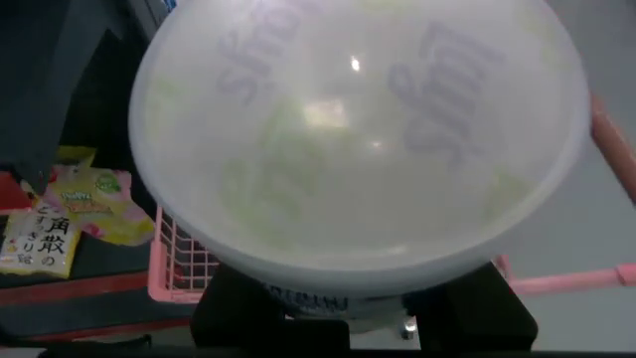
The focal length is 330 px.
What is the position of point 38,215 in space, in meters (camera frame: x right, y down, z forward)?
(-0.532, 0.064, 0.620)

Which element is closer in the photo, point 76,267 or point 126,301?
point 76,267

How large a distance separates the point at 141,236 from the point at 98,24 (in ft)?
1.25

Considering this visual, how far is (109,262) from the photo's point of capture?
0.62m

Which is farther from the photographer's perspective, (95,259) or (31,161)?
(95,259)

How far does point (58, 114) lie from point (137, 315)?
83.7 centimetres

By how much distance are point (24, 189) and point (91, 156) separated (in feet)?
1.64

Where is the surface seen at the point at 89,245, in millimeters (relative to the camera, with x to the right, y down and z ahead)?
(-439, 122, 628)

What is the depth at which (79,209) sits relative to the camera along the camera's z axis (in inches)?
21.08

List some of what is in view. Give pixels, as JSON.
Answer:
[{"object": "white lid", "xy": [358, 139]}]

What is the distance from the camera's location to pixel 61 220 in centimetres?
62.1

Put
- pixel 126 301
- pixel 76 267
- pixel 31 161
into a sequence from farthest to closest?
pixel 126 301, pixel 76 267, pixel 31 161

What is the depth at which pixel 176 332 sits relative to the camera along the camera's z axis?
3.151 ft

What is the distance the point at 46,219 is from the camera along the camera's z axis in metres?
0.62

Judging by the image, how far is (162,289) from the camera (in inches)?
16.36

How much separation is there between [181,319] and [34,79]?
2.737 ft

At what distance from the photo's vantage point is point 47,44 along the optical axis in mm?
311

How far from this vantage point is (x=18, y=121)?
0.888 ft
